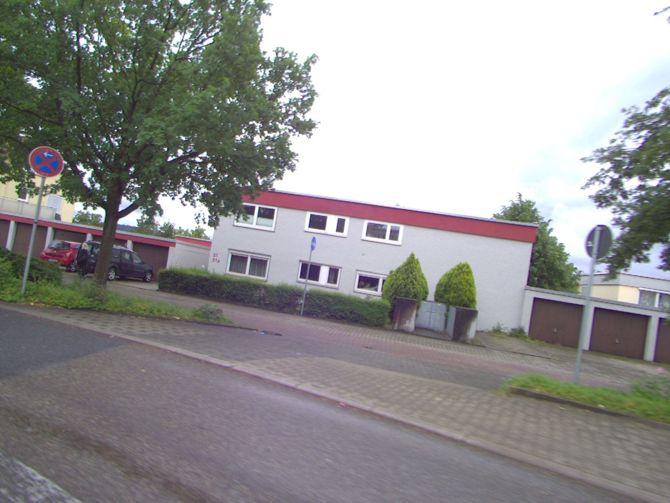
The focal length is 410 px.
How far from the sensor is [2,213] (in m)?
25.0

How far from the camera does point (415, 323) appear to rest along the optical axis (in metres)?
16.7

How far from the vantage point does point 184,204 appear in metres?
16.1

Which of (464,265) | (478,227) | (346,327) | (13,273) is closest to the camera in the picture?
(13,273)

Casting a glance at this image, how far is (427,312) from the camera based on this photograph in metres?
18.8

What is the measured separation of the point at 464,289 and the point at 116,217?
13.8m

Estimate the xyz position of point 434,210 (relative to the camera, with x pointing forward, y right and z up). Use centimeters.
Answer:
(2131, 507, 200)

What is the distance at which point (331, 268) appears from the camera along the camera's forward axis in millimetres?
22337

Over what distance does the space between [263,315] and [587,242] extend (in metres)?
11.5

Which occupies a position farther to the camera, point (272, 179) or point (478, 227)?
point (478, 227)

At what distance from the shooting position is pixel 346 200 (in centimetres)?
2217

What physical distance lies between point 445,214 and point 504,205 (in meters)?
12.7

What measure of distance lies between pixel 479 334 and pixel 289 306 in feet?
29.3

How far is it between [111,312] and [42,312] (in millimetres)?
1657

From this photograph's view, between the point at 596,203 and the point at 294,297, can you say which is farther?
the point at 294,297

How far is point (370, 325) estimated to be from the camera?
1686cm

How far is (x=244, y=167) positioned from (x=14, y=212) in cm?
2645

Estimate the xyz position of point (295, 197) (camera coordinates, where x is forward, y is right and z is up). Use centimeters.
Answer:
(2263, -215, 282)

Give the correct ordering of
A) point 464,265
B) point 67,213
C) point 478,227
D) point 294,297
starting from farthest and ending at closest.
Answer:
point 67,213 > point 478,227 > point 464,265 > point 294,297

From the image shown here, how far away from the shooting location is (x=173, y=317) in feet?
33.6

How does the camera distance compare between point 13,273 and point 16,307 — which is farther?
point 13,273

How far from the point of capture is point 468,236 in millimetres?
21330

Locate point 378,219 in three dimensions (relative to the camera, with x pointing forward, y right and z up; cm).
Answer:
(2192, 226, 163)
